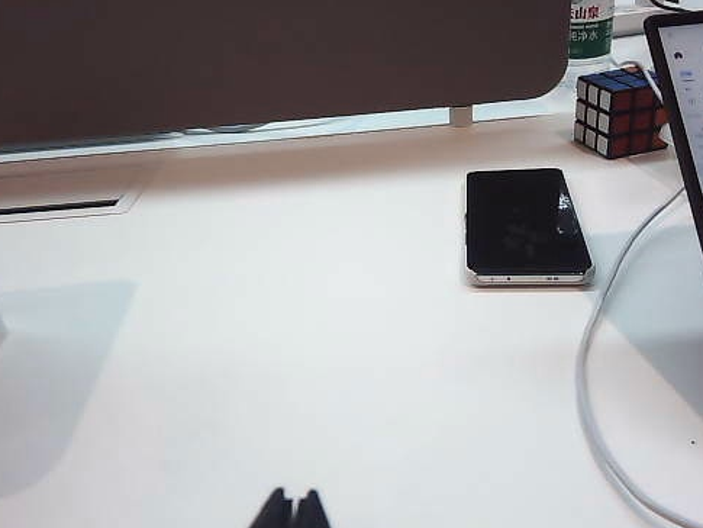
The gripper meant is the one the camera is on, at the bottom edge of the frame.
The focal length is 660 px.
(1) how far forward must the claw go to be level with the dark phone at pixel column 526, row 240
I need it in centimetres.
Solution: 32.5 cm
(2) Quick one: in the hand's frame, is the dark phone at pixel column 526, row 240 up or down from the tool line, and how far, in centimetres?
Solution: 13.8 cm down
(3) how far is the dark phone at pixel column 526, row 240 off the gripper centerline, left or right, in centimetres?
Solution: 11.5 cm right
